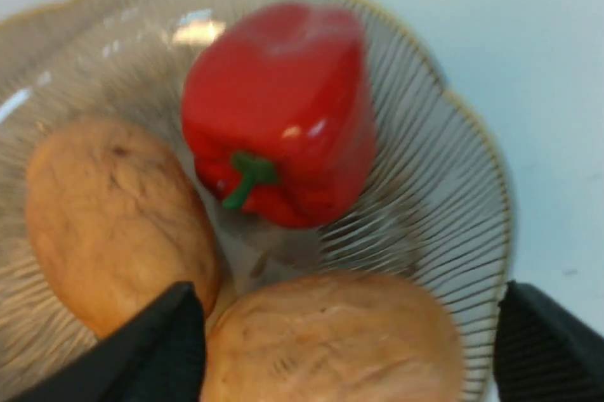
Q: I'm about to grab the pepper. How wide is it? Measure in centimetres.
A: 7.7
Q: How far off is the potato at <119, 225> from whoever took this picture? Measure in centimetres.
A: 19.5
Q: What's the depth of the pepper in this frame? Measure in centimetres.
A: 20.6
